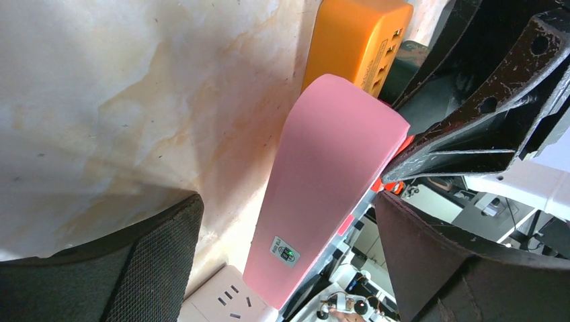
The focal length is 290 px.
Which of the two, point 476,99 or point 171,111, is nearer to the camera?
point 171,111

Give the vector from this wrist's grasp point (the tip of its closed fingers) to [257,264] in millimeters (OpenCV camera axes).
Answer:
(-20, 46, 32)

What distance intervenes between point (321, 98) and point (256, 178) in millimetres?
101

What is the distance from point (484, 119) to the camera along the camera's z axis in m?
0.156

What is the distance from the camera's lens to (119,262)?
75 mm

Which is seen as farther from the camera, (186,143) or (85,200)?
(186,143)

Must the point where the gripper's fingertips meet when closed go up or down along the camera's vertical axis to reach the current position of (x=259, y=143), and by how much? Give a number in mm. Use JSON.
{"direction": "up", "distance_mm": 30}

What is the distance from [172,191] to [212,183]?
0.026 m

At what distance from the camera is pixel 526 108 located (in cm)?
14.8

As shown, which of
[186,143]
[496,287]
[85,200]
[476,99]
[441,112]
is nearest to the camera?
[496,287]

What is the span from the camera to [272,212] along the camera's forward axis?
14.3 cm

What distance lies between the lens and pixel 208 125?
0.410 feet

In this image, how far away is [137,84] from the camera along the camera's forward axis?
0.291ft

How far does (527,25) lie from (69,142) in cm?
18.3

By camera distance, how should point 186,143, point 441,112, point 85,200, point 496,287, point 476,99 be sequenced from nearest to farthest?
point 496,287 → point 85,200 → point 186,143 → point 476,99 → point 441,112

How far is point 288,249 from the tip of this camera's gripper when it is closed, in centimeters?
2.7

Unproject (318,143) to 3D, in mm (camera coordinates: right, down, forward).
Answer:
(11, -6, 106)

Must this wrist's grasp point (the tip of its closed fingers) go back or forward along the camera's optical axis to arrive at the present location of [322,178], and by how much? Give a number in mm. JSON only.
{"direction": "back", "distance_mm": 37}

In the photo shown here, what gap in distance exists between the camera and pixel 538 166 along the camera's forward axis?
15.77 inches

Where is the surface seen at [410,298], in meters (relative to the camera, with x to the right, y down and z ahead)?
(0.044, 0.050, 0.105)

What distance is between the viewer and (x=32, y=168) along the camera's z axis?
0.255 ft

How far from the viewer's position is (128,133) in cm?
9.6

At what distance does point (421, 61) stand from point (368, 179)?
201 millimetres

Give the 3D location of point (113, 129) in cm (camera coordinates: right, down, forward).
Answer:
(-5.5, -1.0, 9.1)

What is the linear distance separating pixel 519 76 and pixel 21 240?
0.203 m

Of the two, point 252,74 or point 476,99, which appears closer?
point 252,74

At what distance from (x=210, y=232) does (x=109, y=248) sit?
10.9 centimetres
